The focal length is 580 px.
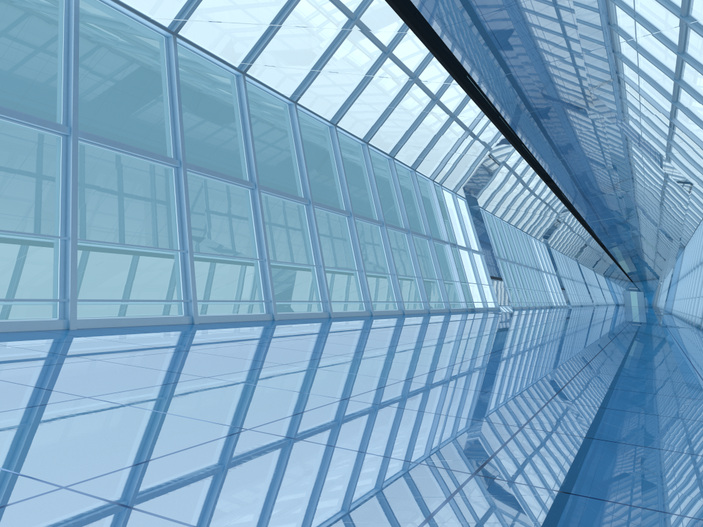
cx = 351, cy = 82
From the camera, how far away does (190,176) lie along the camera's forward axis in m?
46.3

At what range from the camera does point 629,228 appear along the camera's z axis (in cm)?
2717

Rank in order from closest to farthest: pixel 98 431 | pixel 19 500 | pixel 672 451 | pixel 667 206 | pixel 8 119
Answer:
pixel 19 500 → pixel 98 431 → pixel 672 451 → pixel 8 119 → pixel 667 206

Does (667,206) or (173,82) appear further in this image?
(667,206)

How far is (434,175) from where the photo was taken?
65.5 feet

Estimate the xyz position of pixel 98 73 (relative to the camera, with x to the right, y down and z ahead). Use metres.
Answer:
(-23.29, -0.80, 53.52)

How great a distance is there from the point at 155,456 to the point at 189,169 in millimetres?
7184

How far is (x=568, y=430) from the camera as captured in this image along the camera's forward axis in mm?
2946

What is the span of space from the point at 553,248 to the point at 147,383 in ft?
161

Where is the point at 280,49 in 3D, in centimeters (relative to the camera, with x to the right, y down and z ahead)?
(-113, -52, 924)

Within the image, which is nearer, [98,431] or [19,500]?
[19,500]

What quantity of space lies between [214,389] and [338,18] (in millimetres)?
4642

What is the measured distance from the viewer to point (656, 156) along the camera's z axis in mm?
14298

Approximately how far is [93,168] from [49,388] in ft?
171

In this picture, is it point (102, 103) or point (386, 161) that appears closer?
point (386, 161)

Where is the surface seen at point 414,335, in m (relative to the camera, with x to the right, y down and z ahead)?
(0.90, 3.62, 8.31)

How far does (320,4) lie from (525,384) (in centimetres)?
439

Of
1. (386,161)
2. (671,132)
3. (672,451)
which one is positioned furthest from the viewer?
(386,161)

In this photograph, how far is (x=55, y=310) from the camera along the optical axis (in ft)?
154

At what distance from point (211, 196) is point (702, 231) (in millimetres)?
34302

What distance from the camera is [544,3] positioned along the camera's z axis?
6.68 metres

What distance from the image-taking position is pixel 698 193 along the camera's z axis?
60.0 feet

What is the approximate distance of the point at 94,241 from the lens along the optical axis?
272 inches
